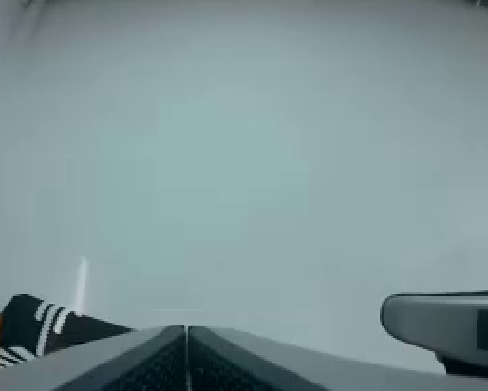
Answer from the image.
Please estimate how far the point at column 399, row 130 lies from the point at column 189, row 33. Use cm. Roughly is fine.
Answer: 118
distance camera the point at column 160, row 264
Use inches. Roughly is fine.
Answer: 46
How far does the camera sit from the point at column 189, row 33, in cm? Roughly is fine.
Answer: 142
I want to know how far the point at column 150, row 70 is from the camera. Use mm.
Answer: 1375
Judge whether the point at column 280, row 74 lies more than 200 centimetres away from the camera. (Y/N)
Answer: N
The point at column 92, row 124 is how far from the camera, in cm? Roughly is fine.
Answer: 132
